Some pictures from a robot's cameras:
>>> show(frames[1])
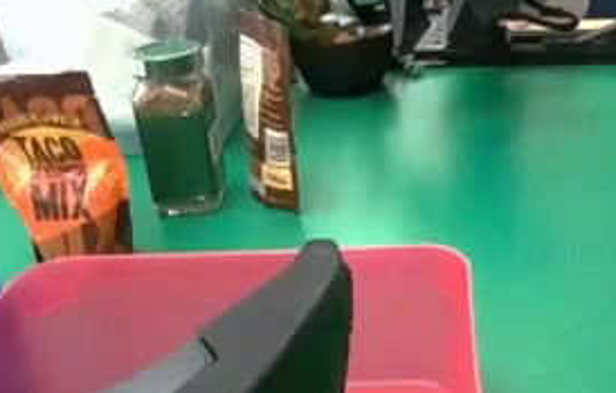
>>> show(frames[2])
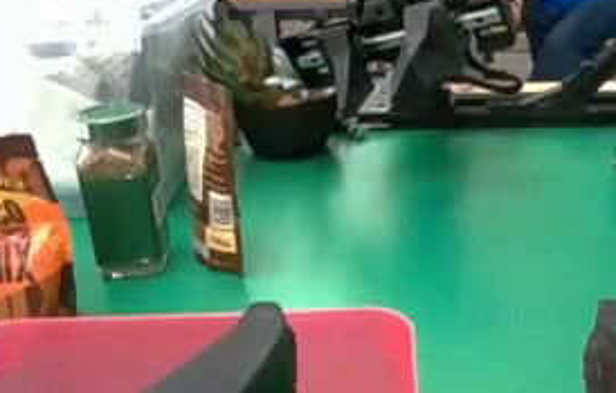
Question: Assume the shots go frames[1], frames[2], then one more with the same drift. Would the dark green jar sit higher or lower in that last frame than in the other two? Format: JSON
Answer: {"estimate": "lower"}

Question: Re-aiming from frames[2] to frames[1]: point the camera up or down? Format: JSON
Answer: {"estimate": "down"}

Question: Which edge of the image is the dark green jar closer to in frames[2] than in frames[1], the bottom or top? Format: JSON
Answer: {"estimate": "bottom"}

